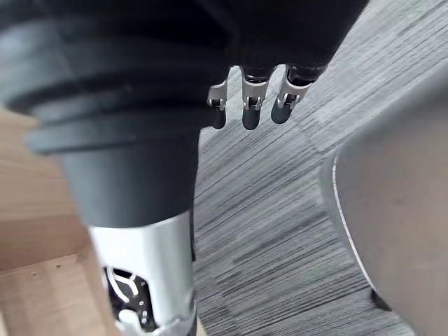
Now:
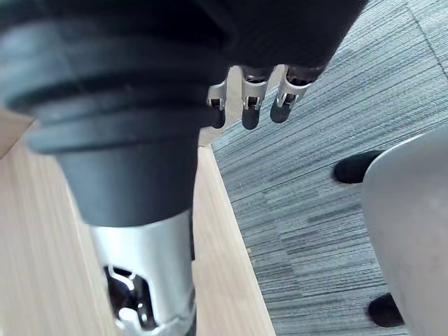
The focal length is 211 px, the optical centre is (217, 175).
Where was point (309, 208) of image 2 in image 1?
[231, 251]
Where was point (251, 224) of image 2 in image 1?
hidden
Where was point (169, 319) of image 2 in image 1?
moved
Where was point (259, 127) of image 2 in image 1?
hidden
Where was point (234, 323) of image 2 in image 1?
out of view
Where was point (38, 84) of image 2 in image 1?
on the gripper
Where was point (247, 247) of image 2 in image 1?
hidden
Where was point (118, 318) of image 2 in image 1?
on the gripper
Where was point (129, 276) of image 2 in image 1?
on the gripper
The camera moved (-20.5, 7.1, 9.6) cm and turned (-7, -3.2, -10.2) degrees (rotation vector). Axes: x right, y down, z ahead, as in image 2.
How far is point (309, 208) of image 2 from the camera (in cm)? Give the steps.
Match in image 1: (231, 251)
Lens distortion: small
With the camera's turn undone = (231, 251) rotated by (7, 3.2, 10.2) degrees = (231, 226)
Shift in x = 231 - 309 = -78 px
Pixels from centre = 231 - 217 = 14 px
Depth = (focal length * move right - pixels from centre * move ahead) / shift = (211 * (-20.5) - 14 * 9.6) / (-78) = (-4325.5 - 134.4) / (-78) = -4459.9 / (-78) = 57.2 cm
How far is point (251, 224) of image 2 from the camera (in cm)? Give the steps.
Match in image 1: hidden, so can't triangulate
Depth ~ 65.7 cm
